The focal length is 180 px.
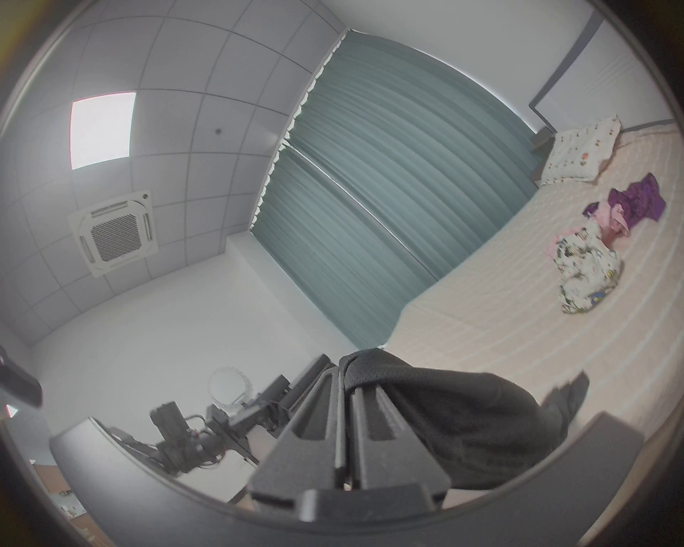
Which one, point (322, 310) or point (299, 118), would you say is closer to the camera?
point (299, 118)

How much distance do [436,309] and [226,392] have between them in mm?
2443

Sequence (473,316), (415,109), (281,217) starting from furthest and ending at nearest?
(281,217), (415,109), (473,316)

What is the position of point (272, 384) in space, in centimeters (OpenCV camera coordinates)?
(-78.8, 126.1, 185.5)

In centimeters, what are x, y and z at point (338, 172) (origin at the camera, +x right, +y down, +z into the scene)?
(-3.6, -113.6, 192.4)

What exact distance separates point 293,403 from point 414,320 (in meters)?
1.67

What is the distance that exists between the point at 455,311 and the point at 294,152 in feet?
8.06

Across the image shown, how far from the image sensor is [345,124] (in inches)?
65.28

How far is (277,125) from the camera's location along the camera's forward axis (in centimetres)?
185.8

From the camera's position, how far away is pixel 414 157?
149.5cm

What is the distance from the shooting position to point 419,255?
183.2 centimetres

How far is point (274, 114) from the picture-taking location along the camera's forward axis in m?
1.68

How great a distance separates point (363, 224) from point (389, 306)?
1.05 metres

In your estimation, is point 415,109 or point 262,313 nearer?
point 415,109

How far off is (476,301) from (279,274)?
267.6 cm

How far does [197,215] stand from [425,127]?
2.80 metres

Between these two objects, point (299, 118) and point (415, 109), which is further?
point (299, 118)

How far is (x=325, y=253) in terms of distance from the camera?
2440mm

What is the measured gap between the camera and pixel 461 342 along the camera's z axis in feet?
2.09

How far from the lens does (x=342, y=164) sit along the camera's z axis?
186.1 centimetres

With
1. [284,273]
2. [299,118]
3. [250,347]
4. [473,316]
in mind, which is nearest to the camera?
[473,316]

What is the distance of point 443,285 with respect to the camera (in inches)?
52.15

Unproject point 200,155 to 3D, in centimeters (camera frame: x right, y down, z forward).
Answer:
(-148.5, -124.6, 144.1)
